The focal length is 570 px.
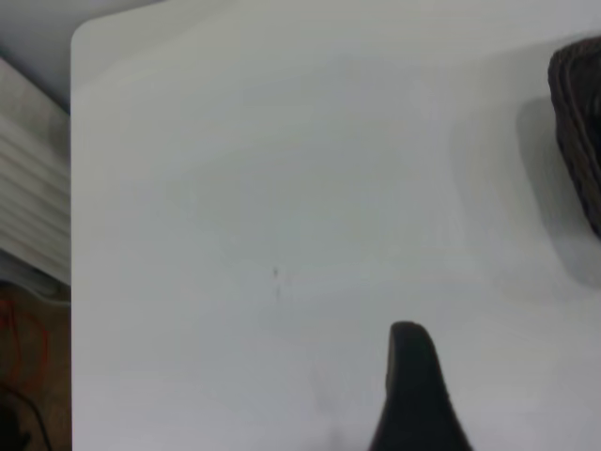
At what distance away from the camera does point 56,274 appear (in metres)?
1.125

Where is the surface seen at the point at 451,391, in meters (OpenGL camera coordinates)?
(0.127, -0.140, -0.509)

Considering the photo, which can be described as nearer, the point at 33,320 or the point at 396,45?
the point at 396,45

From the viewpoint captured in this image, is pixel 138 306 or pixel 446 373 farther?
pixel 138 306

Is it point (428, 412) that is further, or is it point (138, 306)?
point (138, 306)

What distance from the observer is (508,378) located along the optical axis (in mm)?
505

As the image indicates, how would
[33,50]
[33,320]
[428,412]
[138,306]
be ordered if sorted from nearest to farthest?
[428,412] → [138,306] → [33,50] → [33,320]

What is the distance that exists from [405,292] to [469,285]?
2.32 inches

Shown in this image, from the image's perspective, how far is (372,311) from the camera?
545 millimetres

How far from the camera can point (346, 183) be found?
0.594 m

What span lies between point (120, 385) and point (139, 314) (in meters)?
0.071

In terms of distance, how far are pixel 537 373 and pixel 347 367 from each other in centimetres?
16.4

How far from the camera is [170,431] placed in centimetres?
54.2

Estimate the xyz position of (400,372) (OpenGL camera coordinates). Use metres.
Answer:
(0.017, -0.025, -0.104)

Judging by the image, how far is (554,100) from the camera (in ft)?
1.590

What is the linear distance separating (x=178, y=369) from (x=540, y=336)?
1.102ft

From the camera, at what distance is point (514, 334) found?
516mm

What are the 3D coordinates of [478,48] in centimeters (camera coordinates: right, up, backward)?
(18.2, 19.6, -61.8)

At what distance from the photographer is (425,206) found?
0.571 metres

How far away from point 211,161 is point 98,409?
0.277 meters

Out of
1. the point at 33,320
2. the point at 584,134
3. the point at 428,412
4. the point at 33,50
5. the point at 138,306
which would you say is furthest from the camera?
the point at 33,320

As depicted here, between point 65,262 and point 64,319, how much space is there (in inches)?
23.62

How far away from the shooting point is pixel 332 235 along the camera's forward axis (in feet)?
1.896
